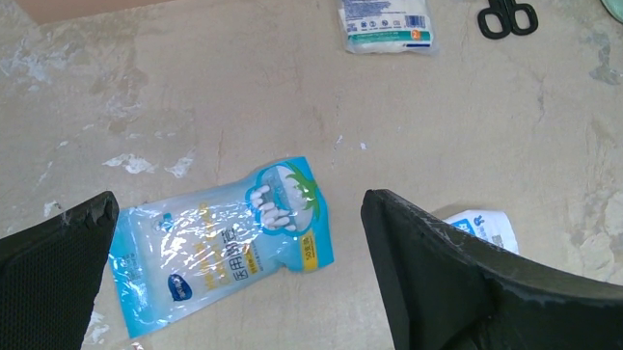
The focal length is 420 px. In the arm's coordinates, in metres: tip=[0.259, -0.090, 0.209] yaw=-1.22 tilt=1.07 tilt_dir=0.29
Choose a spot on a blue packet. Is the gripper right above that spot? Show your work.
Blue packet: pixel (204, 241)
Spot straight below the gripper: (229, 216)
Gap right in the picture: about -0.018 m
Gap up in the picture: about -0.019 m
Picture right, in the arm's axes = (cos(yaw), sin(yaw)) = (cos(-1.22), sin(-1.22)) = (0.344, -0.939)
Picture up, in the arm's axes = (-sin(yaw), cos(yaw)) = (0.939, 0.344)
Move = gap right * picture right + gap up * picture up = -0.018 * (0.344, -0.939) + (-0.019) * (0.939, 0.344) = (-0.024, 0.010) m
New position = tip + move = (0.259, -0.090) + (-0.024, 0.010) = (0.235, -0.080) m
Length of the move = sqrt((-0.024)^2 + 0.010^2) = 0.026 m
Lined up (within 0.02 m)? 0.026 >= 0.02, so no
